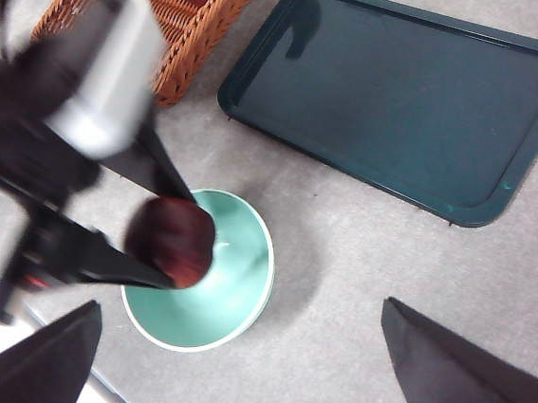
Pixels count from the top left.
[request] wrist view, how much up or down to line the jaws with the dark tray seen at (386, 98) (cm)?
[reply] up 3
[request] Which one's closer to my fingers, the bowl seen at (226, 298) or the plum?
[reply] plum
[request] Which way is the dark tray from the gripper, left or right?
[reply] right
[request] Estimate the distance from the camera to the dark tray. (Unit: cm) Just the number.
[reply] 37
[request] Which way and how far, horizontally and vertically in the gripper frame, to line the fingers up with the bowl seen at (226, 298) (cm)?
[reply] left 1 / down 12
